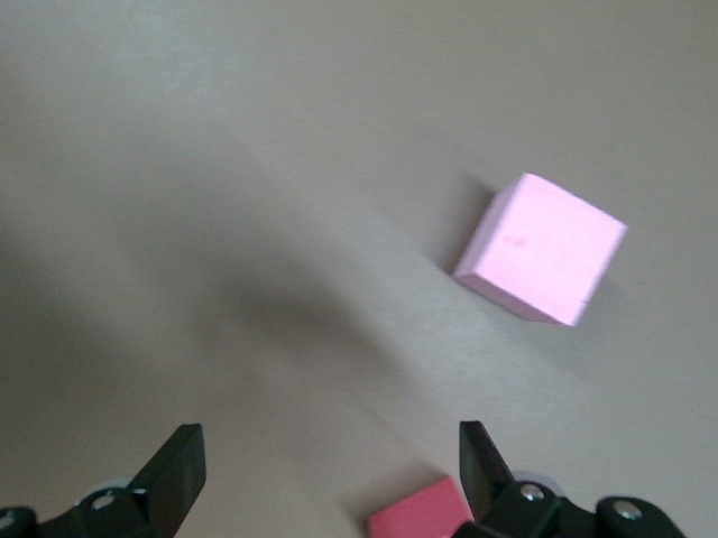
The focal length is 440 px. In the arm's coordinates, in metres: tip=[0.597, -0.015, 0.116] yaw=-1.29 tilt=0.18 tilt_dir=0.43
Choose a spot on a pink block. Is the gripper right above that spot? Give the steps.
Pink block: at (434, 512)
Where the gripper would land: (348, 372)
Gap right in the picture ≈ 0.049 m
Gap up in the picture ≈ -0.075 m
Picture right, in the arm's axes = (cos(yaw), sin(yaw)) = (cos(-1.29), sin(-1.29)) = (0.277, -0.961)
Picture up, in the arm's axes = (-sin(yaw), cos(yaw)) = (0.961, 0.277)
Move = gap right * picture right + gap up * picture up = 0.049 * (0.277, -0.961) + (-0.075) * (0.961, 0.277) = (-0.059, -0.068) m
Goal = tip + move = (0.597, -0.015) + (-0.059, -0.068) = (0.538, -0.083) m
Length of the move = sqrt((-0.059)^2 + (-0.068)^2) = 0.090 m
Lined up (within 0.02 m)? 0.090 >= 0.02, so no
